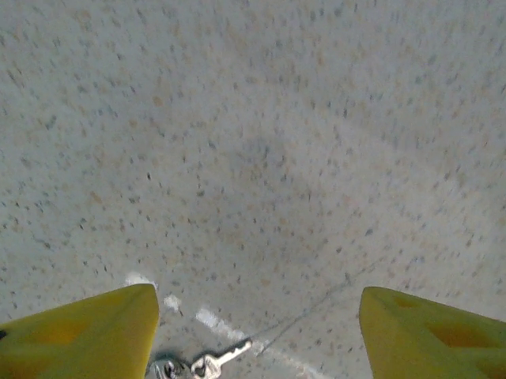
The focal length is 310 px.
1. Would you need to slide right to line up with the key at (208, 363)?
No
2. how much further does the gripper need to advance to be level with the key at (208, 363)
40 mm
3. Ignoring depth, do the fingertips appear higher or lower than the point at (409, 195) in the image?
Lower
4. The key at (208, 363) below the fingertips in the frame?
Yes
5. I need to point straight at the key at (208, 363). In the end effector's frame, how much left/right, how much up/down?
27 mm left and 92 mm down
